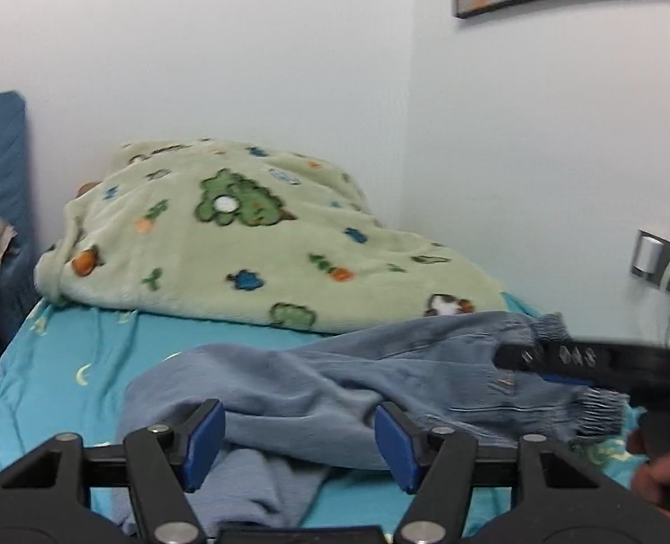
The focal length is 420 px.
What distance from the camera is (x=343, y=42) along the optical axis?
121.1cm

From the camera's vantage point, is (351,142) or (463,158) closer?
(463,158)

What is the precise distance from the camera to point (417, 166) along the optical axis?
52.79 inches

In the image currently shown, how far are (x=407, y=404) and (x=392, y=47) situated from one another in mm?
1255

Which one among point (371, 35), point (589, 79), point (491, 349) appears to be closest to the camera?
point (491, 349)

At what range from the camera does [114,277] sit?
634 mm

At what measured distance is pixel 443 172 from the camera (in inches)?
47.40

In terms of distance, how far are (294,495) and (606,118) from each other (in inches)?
32.46

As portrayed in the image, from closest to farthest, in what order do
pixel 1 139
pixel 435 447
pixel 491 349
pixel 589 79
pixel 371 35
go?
pixel 435 447 → pixel 491 349 → pixel 589 79 → pixel 1 139 → pixel 371 35

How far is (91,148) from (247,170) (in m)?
0.584

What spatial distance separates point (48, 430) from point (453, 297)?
64.1 cm

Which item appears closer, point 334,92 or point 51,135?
point 51,135

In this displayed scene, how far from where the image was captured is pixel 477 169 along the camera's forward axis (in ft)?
3.474

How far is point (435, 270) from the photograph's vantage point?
0.784 m

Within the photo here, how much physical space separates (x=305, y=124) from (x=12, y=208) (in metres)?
0.930

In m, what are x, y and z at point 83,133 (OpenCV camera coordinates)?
(-0.732, -0.434, 1.030)

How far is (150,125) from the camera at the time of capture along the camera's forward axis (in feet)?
3.605

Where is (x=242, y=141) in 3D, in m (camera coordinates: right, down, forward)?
(-0.274, -0.404, 1.212)

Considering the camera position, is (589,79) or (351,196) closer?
(589,79)

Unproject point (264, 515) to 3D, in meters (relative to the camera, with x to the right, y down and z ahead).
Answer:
(-0.045, 0.162, 0.241)

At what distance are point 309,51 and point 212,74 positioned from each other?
31.0 cm

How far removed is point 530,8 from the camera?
0.772 m

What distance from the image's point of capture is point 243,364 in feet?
1.223
